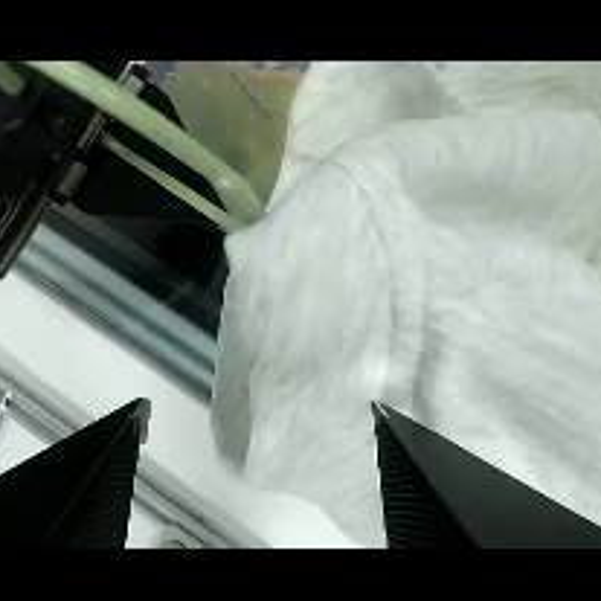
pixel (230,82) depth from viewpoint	43.6cm.
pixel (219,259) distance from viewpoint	46.2cm.
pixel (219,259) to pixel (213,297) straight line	2.7cm.
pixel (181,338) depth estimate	48.2cm.
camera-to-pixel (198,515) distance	49.4cm.
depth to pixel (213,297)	46.8cm.
